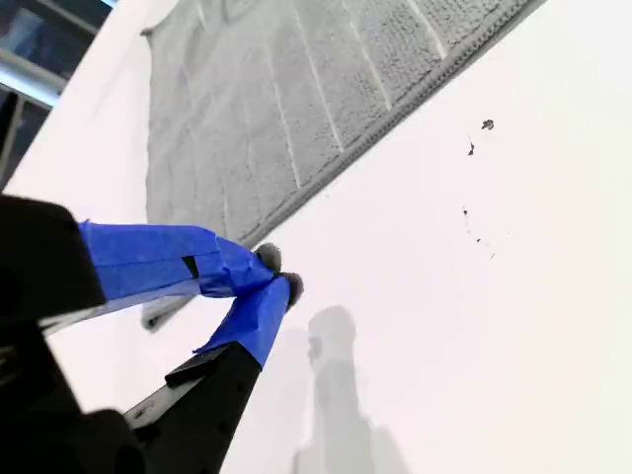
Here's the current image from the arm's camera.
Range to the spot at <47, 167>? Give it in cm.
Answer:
around 55.4 cm
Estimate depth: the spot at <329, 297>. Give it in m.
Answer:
around 0.156 m
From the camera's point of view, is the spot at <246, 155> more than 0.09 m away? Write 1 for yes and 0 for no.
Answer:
1
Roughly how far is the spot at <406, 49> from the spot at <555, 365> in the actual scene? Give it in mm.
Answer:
around 118 mm
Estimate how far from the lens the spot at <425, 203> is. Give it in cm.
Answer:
around 14.0 cm
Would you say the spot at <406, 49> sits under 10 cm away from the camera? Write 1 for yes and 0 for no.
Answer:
0
